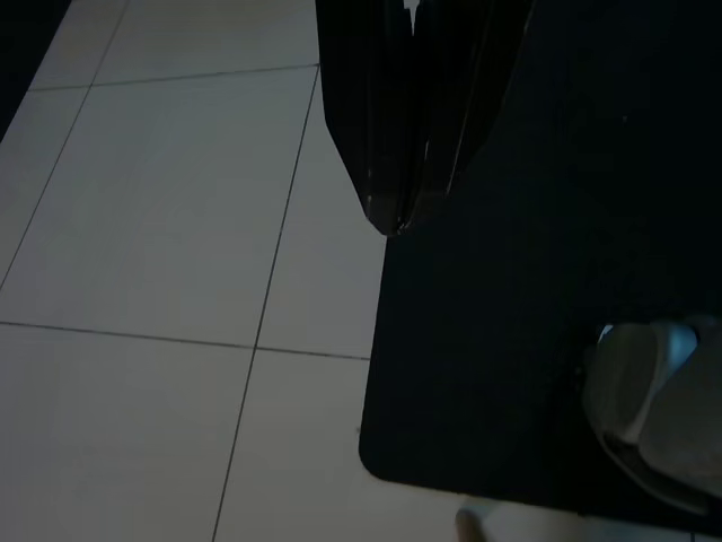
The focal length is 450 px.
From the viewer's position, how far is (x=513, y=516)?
1.800ft

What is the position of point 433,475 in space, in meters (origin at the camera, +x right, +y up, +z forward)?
(0.096, -0.259, 0.587)

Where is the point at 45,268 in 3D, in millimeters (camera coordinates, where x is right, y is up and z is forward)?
(-645, 23, 904)

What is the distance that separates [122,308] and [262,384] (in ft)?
1.105

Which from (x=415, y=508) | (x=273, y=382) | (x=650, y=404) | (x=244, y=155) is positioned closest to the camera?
(x=650, y=404)

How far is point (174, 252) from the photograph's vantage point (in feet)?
2.797

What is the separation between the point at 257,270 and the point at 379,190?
2.423 ft

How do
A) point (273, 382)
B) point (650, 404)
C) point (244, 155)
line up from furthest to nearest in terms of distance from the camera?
point (244, 155)
point (273, 382)
point (650, 404)

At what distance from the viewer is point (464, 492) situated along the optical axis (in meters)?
0.572

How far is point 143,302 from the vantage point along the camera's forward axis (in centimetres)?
83.1

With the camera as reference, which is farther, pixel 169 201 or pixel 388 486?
pixel 169 201

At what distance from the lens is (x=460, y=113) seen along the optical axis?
0.069 m

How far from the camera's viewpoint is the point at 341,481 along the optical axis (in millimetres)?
623

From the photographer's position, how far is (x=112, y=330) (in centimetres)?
82.6

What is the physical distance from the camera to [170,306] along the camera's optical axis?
0.815 metres

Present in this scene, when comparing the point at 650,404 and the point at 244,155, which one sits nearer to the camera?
the point at 650,404

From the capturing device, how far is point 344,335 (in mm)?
707

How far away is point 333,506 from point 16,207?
94.0 centimetres

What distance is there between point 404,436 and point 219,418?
0.985 ft

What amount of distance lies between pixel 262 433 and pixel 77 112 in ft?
2.970

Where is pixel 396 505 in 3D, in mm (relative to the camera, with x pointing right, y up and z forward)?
(47, -301, 592)

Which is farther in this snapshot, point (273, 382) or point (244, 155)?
point (244, 155)

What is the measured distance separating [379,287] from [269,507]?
0.362m
